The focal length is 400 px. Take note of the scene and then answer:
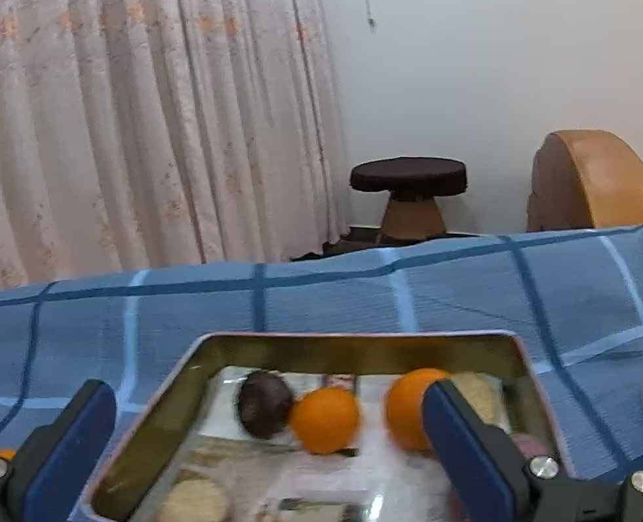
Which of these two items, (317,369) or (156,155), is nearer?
(317,369)

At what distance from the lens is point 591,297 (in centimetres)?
26.7

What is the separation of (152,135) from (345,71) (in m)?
1.548

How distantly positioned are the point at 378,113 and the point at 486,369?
2.378 meters

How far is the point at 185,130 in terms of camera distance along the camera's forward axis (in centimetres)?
134.1

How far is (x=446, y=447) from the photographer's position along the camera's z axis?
0.095 metres

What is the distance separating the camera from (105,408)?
95 mm

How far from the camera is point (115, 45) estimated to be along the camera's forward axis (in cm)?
107.2

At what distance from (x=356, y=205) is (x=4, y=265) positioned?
6.999 feet

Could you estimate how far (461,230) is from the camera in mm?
2471

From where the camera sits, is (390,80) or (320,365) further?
(390,80)

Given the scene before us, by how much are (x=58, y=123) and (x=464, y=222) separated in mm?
2252

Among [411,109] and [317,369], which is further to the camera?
[411,109]

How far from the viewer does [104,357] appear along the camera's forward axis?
27.8 centimetres

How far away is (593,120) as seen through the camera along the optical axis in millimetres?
1845

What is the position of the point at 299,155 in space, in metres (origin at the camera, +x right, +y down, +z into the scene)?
(-0.111, -0.565, 2.102)

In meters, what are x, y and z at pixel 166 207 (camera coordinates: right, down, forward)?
(-0.526, -0.188, 1.299)

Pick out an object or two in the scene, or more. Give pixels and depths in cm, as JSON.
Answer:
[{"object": "stool", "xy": [409, 185], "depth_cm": 189.0}, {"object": "dark fruit", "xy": [263, 405], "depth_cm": 21.1}]
